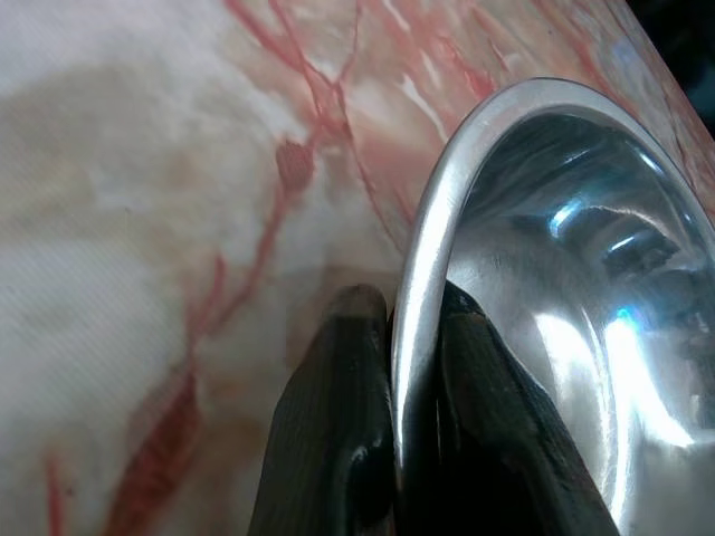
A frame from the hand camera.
Which has more distance from the camera: the point at [350, 255] or the point at [238, 518]?
Answer: point at [350, 255]
Please give distance of the steel bowl @ [559, 280] from the point at [398, 239]. I need it in mm.
Answer: 60
what is distance of the steel bowl @ [559, 280] to the camera
I need it in mm.
Answer: 165
